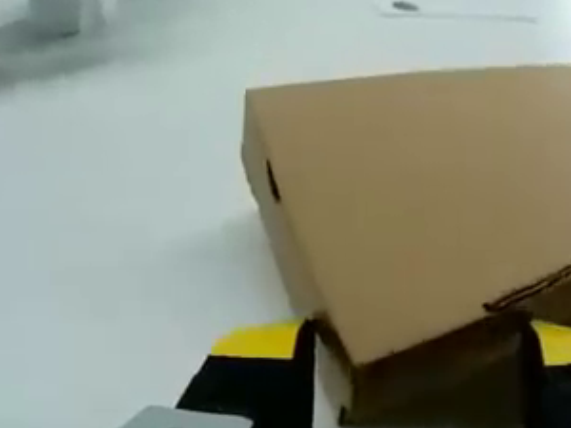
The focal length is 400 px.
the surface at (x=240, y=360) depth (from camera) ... 4.0 inches
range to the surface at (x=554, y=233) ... 4.9 inches
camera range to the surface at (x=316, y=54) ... 16.1 inches
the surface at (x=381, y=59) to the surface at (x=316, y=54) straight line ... 2.8 inches
